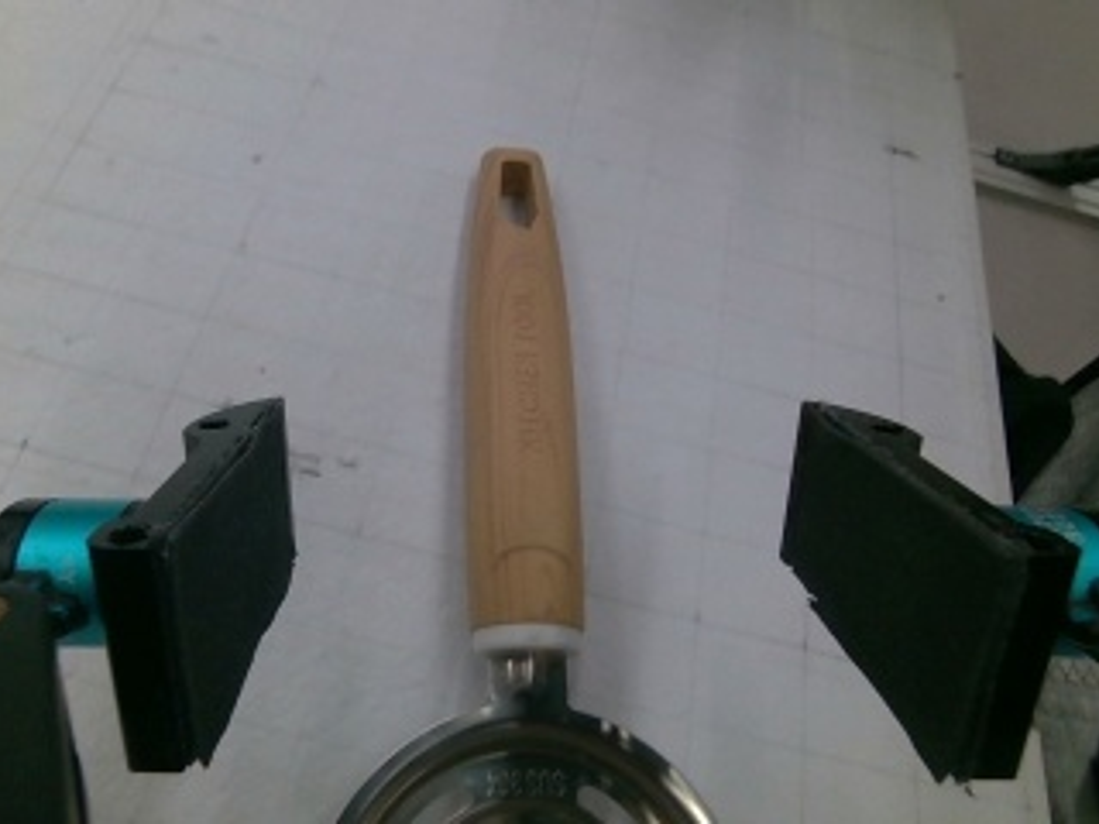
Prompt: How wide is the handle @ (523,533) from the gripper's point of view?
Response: Maybe 21 millimetres.

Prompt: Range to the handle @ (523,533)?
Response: Looks like 135 millimetres.

